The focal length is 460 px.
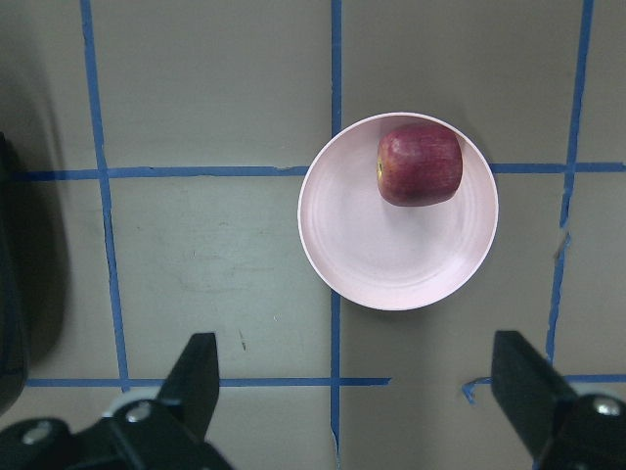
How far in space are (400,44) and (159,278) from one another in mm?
342

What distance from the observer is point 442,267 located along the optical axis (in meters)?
0.476

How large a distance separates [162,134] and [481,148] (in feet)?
1.050

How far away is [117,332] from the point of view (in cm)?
50.3

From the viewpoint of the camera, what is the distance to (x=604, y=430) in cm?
9.2

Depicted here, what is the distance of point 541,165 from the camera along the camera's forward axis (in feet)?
1.520

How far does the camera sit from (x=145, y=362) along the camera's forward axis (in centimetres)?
51.1

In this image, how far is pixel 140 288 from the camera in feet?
1.614

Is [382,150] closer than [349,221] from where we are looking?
Yes

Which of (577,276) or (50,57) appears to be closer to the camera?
(50,57)

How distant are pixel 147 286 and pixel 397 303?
0.875ft

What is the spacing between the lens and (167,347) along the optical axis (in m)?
0.507

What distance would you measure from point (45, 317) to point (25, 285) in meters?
0.041

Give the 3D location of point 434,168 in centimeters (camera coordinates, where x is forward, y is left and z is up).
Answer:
(38.3, -9.5, 5.4)

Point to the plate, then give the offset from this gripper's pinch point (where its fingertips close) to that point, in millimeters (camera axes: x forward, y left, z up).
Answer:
(391, 255), offset (316, -62, 16)

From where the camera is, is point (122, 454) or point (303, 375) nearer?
point (122, 454)

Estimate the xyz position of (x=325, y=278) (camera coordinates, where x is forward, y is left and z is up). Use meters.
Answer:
(0.457, -0.004, -0.045)

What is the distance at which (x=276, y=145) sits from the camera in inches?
18.11
